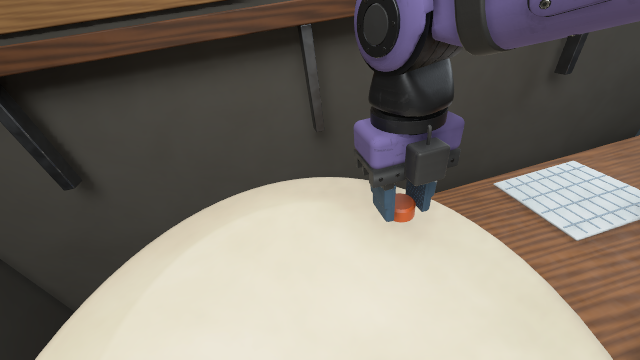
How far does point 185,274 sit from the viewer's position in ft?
1.412

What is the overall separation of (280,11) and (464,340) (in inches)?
36.70

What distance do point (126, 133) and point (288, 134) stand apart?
25.57 inches

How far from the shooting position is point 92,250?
123.3 cm

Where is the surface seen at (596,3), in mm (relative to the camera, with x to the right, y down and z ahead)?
(111, -71, 100)

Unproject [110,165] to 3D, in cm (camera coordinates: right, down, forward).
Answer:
(-88.0, -6.1, 103.7)

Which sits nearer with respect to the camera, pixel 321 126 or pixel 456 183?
pixel 321 126

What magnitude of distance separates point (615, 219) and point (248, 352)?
1.161 meters

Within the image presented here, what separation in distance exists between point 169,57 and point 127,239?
0.931m

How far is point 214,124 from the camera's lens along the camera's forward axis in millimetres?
1053

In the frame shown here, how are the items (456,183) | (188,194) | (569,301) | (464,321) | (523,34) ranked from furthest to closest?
(456,183) > (188,194) > (569,301) > (464,321) > (523,34)

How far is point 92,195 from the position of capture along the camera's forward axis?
1086mm

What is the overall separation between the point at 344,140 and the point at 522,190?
76.5 cm

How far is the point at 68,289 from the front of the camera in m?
1.324

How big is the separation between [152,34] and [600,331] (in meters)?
1.409

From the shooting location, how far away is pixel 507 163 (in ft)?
5.451

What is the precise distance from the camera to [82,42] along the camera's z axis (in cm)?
71.3

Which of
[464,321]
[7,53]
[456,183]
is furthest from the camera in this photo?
[456,183]

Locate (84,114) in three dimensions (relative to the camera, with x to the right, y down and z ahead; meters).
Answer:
(-0.875, -0.243, 0.917)

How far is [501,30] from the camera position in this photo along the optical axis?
0.129 metres

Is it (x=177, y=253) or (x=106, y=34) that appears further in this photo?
(x=106, y=34)

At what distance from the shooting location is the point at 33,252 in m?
1.161
